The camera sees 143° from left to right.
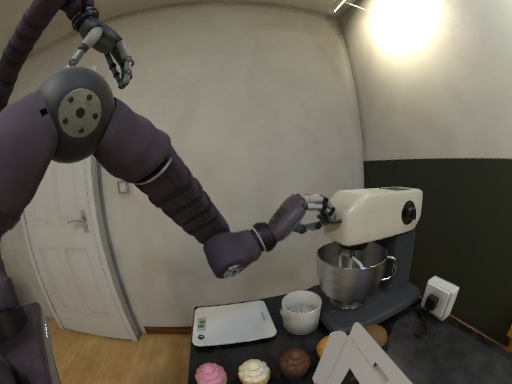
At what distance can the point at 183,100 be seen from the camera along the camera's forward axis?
3.827 feet

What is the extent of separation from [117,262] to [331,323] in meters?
1.40

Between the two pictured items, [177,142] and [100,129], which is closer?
[100,129]

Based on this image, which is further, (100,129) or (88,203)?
(88,203)

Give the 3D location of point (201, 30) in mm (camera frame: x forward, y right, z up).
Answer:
(1125, -393, 1163)

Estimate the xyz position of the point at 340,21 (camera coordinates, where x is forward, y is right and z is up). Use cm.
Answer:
(128.3, 75.8, 152.9)

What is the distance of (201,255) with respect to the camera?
4.206ft

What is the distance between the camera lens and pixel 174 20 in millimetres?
1071

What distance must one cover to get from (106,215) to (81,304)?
0.81 meters

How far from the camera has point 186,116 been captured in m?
1.18

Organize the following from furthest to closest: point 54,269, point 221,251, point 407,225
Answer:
point 54,269 > point 407,225 > point 221,251

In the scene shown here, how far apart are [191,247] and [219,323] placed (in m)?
0.84

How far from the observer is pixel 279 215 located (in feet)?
1.35

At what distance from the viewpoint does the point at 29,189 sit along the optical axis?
95 millimetres

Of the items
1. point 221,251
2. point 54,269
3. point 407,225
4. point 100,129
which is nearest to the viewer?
point 100,129

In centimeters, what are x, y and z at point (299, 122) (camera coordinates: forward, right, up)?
(132.4, 29.6, 47.3)

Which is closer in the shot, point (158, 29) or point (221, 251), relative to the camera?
point (221, 251)

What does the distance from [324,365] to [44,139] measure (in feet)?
1.38

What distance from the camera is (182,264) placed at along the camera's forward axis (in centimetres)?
126.2

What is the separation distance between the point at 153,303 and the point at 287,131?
157.1 cm

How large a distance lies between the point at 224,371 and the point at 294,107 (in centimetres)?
141.5

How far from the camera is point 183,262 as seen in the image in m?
1.26

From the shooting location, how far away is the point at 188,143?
120.2cm
